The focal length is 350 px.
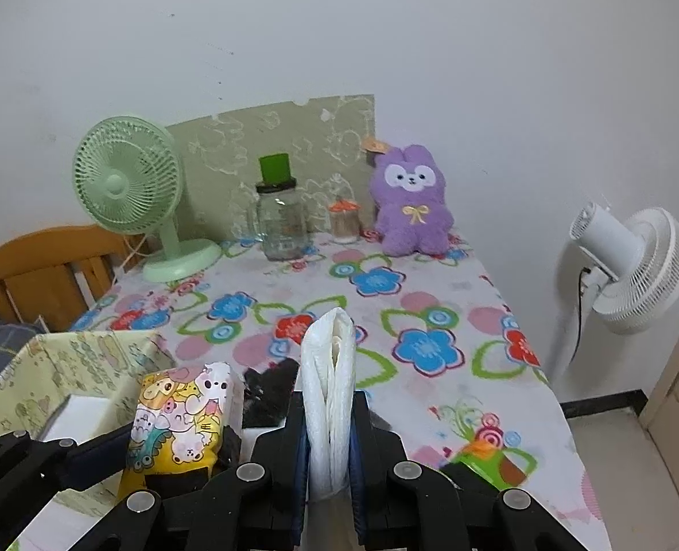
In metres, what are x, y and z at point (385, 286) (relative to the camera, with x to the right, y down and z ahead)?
(0.068, 0.016, 0.518)

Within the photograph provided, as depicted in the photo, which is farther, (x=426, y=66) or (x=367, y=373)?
(x=426, y=66)

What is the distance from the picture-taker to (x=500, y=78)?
58.6 centimetres

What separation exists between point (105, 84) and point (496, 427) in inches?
37.59

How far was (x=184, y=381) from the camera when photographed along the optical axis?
143mm

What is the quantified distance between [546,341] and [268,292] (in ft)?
2.529

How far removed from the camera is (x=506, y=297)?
2.635 ft

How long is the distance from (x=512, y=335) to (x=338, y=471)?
14.48 inches

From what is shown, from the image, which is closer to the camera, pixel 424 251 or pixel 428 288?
pixel 428 288

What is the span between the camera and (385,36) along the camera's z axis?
569mm

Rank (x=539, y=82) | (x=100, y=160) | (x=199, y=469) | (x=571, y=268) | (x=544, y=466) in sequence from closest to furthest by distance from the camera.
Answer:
(x=199, y=469) → (x=544, y=466) → (x=100, y=160) → (x=539, y=82) → (x=571, y=268)

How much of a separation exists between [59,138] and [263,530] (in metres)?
1.005

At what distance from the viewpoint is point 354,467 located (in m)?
0.081

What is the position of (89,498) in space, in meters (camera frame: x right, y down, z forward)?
(-0.182, 0.157, 0.170)

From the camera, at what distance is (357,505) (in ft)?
0.229

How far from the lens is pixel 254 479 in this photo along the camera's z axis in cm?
7.0

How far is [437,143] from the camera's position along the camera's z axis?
0.662m

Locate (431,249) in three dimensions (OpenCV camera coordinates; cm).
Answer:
(15.8, -4.7, 59.7)

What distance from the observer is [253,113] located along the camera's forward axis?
65.1 centimetres

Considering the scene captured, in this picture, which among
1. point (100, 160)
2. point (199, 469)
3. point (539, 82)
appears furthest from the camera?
point (539, 82)

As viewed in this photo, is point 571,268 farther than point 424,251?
Yes

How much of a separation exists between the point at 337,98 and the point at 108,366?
0.600 metres

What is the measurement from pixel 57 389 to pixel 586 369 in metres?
1.312
